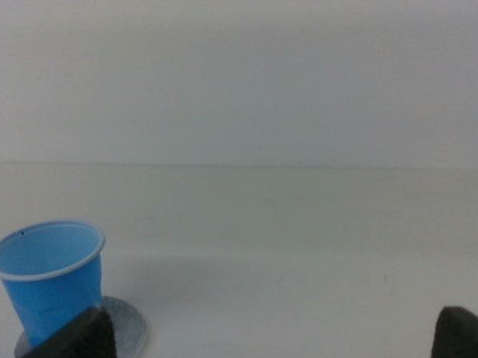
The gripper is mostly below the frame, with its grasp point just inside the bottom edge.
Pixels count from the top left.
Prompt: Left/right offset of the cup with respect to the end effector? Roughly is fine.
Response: Probably 14 cm left.

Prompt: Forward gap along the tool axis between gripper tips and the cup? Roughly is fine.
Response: About 22 cm.

